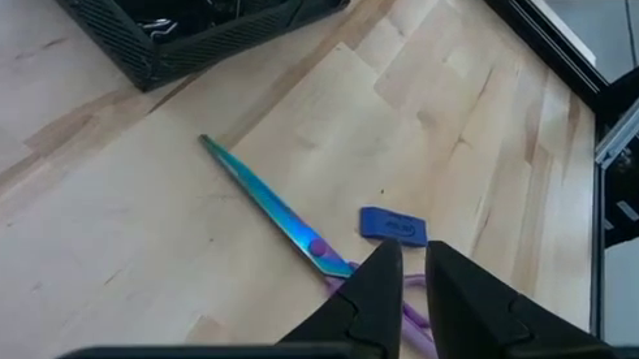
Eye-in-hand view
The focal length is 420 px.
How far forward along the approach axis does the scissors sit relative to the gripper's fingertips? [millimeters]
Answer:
116
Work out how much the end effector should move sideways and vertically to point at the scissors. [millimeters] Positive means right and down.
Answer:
[-33, +74]
